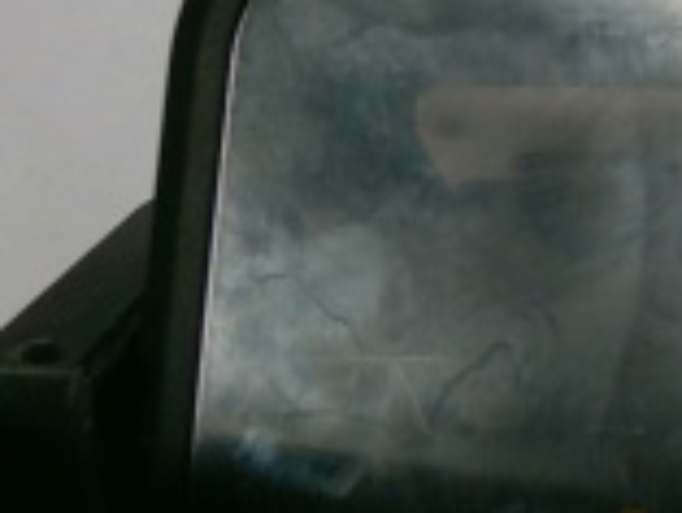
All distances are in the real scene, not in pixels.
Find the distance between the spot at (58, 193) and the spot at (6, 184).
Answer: 1.0 cm
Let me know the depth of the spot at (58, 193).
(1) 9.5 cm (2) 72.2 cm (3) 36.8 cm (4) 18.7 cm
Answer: 4
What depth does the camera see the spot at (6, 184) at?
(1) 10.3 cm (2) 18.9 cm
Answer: 2
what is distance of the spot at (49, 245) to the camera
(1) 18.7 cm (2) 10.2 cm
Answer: 1
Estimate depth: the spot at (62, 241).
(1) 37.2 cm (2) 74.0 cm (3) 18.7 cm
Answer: 3
